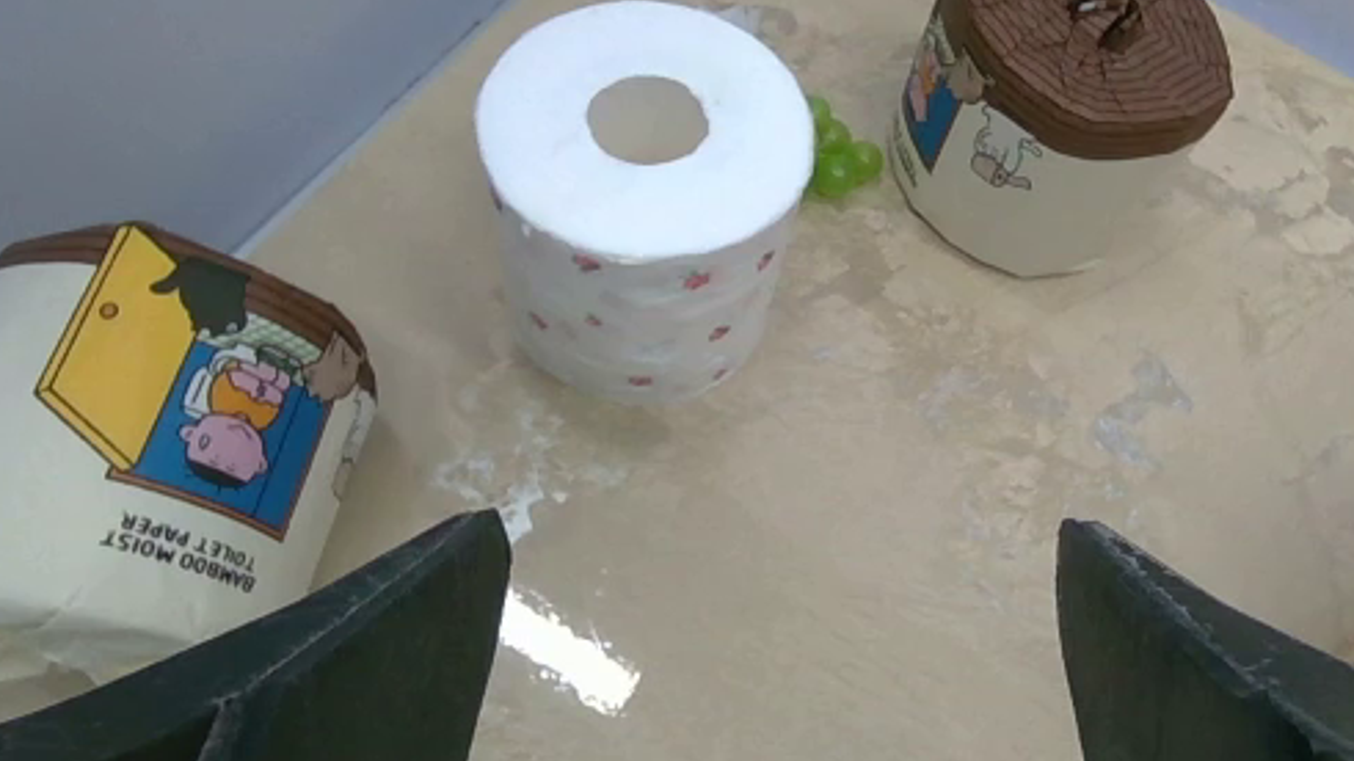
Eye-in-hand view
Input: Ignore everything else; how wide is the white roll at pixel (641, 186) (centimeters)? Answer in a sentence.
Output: The breadth of the white roll at pixel (641, 186) is about 10.1 centimeters.
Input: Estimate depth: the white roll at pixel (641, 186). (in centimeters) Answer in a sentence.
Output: The white roll at pixel (641, 186) is at a depth of 34.1 centimeters.
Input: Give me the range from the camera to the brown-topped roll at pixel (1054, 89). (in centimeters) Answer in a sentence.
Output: From where the picture was taken, the brown-topped roll at pixel (1054, 89) is about 39.7 centimeters away.
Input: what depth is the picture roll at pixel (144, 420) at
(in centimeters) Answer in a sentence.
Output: From the lens, the picture roll at pixel (144, 420) is about 29.0 centimeters away.
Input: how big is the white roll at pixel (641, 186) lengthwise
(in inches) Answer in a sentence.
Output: The real-world length of the white roll at pixel (641, 186) comes to approximately 5.8 inches.
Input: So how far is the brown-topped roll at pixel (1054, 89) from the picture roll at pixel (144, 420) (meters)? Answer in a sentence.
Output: The Euclidean distance from the brown-topped roll at pixel (1054, 89) to the picture roll at pixel (144, 420) measures 0.313 meters.
